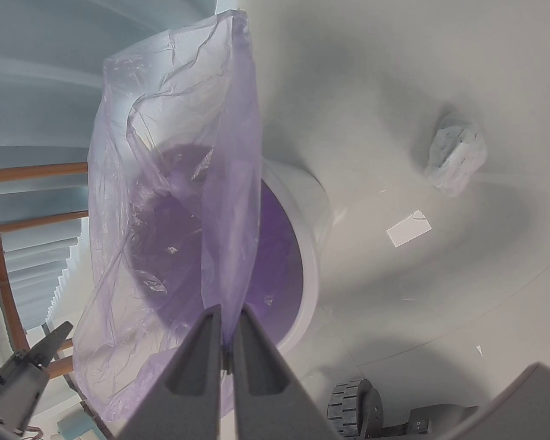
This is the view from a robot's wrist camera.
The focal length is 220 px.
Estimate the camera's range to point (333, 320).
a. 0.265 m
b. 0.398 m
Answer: b.
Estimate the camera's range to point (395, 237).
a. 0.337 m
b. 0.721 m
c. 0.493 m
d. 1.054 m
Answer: a.
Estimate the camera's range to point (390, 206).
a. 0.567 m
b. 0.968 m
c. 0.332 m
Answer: c.
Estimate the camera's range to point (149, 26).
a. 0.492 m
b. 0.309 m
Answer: b.
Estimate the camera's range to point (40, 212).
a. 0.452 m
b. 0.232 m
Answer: a.
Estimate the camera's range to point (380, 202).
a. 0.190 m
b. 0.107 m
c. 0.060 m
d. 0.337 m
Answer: d.
